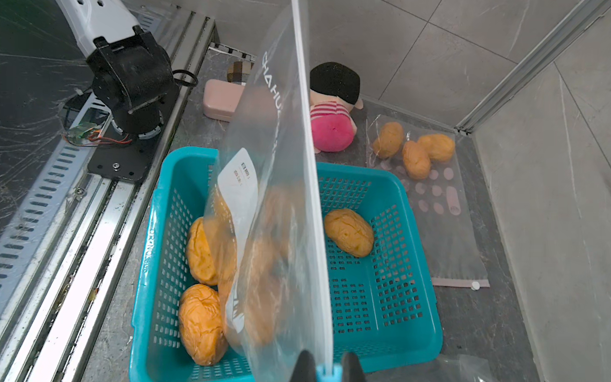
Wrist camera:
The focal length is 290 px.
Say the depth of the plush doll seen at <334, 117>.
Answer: Around 55.5cm.
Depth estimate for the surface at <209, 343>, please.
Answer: Around 32.5cm.
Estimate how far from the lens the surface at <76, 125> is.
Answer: Around 47.3cm.
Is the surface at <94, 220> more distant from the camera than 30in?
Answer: No.
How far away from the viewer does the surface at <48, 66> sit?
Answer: Around 51.1cm.
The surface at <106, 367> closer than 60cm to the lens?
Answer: Yes.
